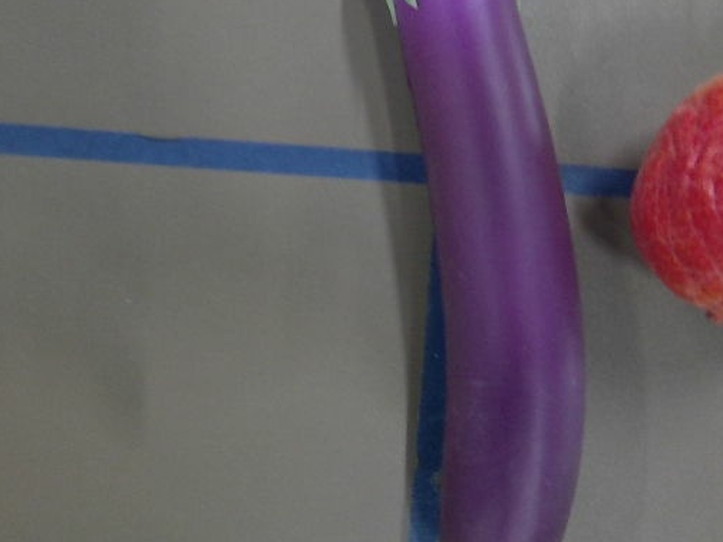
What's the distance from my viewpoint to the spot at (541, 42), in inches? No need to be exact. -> ~9 inches
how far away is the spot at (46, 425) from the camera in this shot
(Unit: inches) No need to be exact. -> ~9 inches
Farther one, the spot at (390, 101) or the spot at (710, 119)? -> The spot at (390, 101)
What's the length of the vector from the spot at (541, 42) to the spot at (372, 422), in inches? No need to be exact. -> ~6 inches
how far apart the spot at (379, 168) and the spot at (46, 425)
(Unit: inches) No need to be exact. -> ~6 inches
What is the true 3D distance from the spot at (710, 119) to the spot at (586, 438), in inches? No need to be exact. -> ~4 inches
